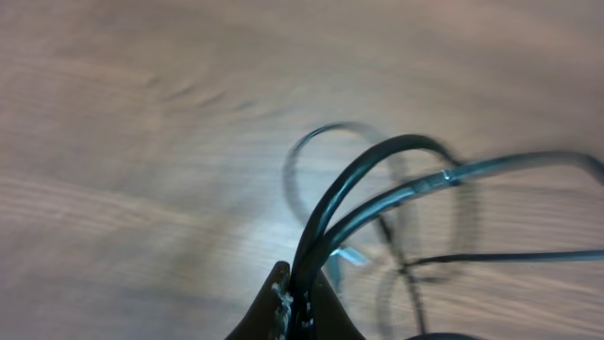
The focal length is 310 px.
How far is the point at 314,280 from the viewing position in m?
0.079

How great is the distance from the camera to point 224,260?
280mm

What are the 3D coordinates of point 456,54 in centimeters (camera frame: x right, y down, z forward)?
(19.9, -15.1, 39.5)

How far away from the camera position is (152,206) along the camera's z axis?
27.6 cm

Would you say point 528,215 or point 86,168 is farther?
point 528,215

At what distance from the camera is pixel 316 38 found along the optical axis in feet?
1.161

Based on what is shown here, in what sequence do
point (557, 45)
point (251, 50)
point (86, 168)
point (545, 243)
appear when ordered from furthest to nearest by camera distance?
1. point (557, 45)
2. point (545, 243)
3. point (251, 50)
4. point (86, 168)

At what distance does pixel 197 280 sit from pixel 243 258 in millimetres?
44

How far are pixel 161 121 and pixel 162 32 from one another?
98mm

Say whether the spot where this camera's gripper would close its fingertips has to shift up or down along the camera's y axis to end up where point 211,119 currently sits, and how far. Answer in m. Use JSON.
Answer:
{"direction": "up", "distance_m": 0.085}

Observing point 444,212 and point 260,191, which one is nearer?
point 260,191

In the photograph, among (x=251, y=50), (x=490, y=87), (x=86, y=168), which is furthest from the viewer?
(x=490, y=87)

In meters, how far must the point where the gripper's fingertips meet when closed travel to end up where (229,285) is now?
0.205

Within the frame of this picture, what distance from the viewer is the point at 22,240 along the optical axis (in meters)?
0.249

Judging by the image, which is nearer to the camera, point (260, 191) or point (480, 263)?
point (260, 191)

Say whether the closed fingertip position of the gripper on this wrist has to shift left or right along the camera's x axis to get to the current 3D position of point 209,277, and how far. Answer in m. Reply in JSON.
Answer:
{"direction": "left", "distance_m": 0.083}

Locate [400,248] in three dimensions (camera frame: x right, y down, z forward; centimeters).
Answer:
(10.2, 8.2, 32.0)

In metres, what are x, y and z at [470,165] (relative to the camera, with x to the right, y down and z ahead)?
(0.199, -0.006, 0.362)

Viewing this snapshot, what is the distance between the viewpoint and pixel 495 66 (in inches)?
15.97

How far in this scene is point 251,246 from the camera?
0.944 feet

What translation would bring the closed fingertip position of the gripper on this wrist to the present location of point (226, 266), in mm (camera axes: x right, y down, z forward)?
(-69, 54, 184)

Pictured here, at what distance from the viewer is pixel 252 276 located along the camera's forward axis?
282mm

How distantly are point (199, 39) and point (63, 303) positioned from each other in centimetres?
27.2

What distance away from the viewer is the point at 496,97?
1.292 ft

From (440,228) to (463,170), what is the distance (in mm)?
78

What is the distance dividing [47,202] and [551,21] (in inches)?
26.13

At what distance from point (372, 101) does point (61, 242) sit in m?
0.329
